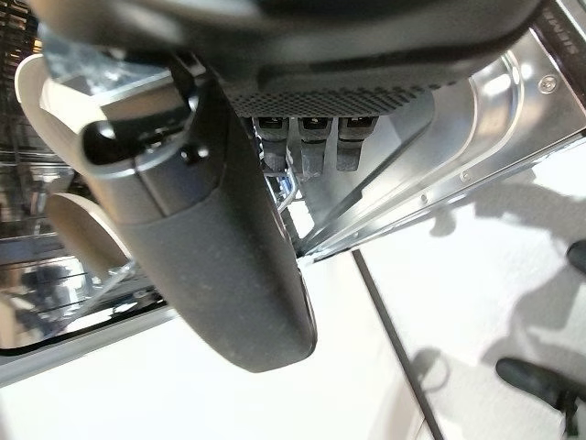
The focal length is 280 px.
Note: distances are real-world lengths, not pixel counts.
dist pixel x=552, y=409 to pixel x=537, y=131: 73.4 centimeters
pixel x=92, y=128 depth from viewpoint: 5.9 centimeters
estimated 3D distance, pixel x=575, y=40 to pixel x=92, y=128: 27.3 centimeters
distance pixel x=419, y=266 to pixel x=182, y=189: 80.2 centimeters
